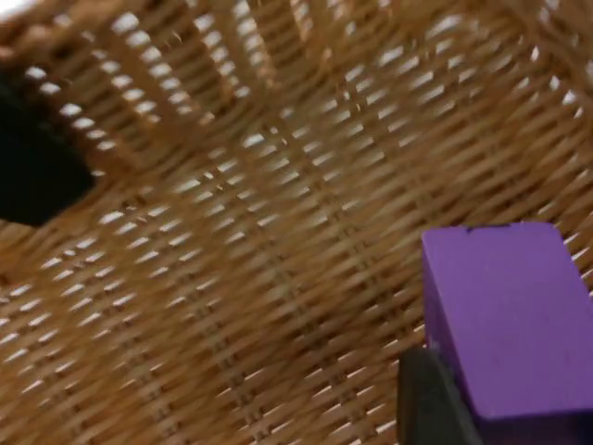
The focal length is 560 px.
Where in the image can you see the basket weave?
(232, 260)

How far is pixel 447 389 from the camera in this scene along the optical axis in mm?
97

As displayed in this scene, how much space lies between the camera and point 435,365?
4.22 inches

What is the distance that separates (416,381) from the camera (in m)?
0.101
